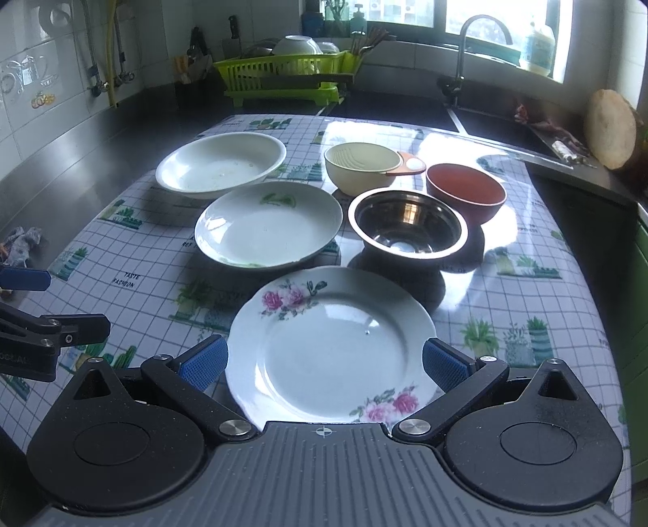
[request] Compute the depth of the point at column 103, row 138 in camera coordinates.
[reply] About 81.1cm.
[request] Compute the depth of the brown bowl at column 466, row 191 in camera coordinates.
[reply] About 40.3cm.
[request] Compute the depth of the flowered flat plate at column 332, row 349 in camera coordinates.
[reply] About 25.1cm.
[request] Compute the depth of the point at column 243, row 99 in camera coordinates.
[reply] About 89.0cm.
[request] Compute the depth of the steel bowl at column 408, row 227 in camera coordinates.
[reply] About 36.0cm.
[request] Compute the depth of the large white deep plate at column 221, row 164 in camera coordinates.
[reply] About 51.3cm.
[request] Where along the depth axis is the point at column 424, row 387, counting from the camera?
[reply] About 21.1cm.
